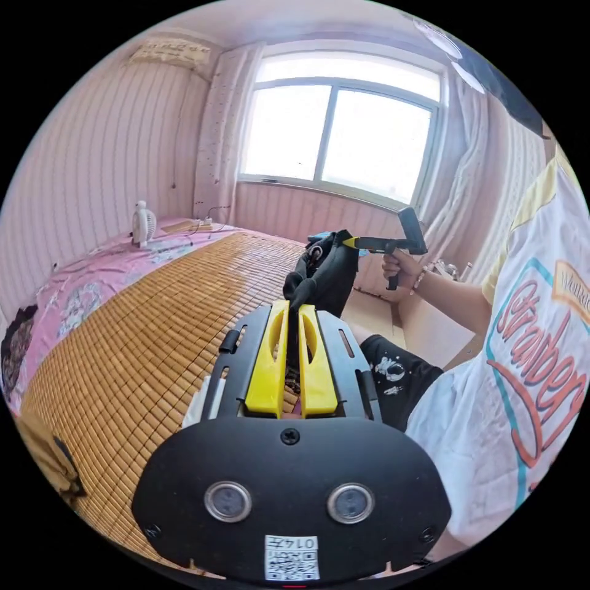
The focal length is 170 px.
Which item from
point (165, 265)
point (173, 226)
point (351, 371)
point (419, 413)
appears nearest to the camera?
point (351, 371)

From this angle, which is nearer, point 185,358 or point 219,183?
point 185,358

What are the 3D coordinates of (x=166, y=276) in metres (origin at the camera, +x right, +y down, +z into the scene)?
(-0.607, -0.111, 0.659)

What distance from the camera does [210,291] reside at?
0.628 meters

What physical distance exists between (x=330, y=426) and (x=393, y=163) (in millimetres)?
1918

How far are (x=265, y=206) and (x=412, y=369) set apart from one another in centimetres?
182.0

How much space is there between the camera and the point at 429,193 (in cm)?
105.2

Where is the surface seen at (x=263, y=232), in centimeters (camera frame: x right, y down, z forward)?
(-36.4, -73.7, 175.0)

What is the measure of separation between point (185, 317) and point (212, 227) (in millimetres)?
1036

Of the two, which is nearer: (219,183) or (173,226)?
(173,226)

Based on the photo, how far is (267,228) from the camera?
67.95 inches

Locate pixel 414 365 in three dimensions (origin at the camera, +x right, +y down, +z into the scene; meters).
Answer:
(0.252, 0.139, 0.310)

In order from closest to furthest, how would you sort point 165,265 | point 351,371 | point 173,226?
1. point 351,371
2. point 165,265
3. point 173,226

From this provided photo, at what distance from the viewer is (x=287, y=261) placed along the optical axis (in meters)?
0.915

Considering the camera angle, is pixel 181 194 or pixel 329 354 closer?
pixel 329 354

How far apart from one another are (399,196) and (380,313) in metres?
1.154

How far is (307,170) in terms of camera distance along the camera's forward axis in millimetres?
1448

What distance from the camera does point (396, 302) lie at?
67.69 inches

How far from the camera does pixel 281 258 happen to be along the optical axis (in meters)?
0.936

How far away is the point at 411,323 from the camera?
1.311 meters

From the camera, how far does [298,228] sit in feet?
5.280

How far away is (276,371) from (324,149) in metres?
1.937

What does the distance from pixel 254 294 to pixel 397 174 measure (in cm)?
167.0
